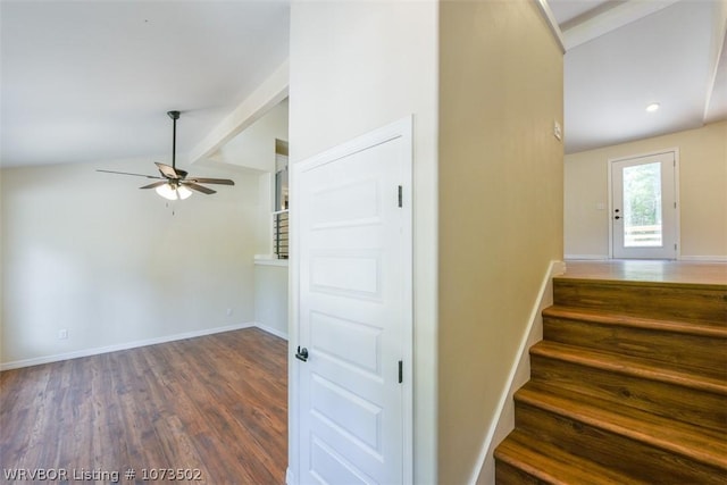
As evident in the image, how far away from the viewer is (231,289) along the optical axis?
221 inches

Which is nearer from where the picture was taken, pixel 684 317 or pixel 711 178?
pixel 684 317

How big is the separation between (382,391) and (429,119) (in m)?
1.16

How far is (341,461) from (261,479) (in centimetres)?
83

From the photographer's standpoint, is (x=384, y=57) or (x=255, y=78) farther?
(x=255, y=78)

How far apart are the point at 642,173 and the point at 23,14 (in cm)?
833

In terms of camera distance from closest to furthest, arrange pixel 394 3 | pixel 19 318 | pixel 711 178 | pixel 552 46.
pixel 394 3
pixel 552 46
pixel 19 318
pixel 711 178

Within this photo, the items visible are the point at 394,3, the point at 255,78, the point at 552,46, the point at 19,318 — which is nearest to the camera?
the point at 394,3

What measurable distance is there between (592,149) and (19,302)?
32.9 ft

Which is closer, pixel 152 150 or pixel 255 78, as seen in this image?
pixel 255 78

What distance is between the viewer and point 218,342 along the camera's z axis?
4.91 m

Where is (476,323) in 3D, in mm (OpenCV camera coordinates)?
(514, 367, 1382)

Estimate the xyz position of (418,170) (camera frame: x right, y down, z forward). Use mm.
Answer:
(219, -285, 1209)

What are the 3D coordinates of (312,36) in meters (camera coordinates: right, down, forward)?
(-0.31, -1.25, 1.84)

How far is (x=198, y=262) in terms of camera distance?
525 centimetres

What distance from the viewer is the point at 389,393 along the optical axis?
131cm

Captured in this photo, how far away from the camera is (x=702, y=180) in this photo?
519 cm

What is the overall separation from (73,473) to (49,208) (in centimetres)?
369

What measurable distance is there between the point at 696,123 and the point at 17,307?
1053 cm

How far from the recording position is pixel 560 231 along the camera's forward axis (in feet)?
7.88

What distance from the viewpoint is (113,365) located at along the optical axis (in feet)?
13.1

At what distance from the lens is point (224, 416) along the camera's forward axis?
271cm

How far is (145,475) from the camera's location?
201cm
